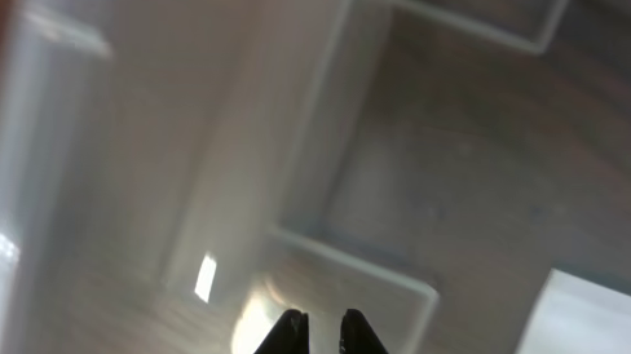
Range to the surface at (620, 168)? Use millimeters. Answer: The surface at (620, 168) sits about 163 mm away.
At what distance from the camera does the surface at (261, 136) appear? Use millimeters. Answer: 178 mm or so.
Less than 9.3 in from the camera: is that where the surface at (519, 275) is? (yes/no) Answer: yes
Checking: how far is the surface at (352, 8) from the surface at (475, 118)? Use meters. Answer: They're about 0.066 m apart.
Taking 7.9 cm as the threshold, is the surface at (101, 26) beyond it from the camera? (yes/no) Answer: yes
